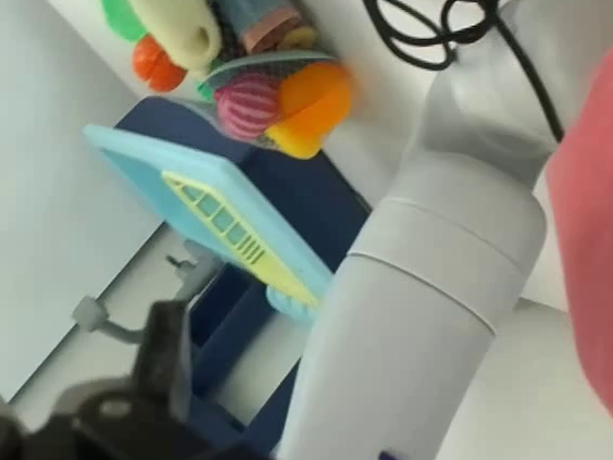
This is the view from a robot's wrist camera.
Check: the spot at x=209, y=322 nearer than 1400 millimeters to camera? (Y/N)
Y.

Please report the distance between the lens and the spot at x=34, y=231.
912 millimeters.

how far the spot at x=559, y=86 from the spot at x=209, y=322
466 millimeters.

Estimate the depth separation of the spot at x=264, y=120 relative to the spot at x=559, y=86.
178 millimeters.

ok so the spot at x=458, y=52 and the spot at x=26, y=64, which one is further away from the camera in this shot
The spot at x=26, y=64.

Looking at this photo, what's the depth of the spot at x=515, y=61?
361 millimeters.

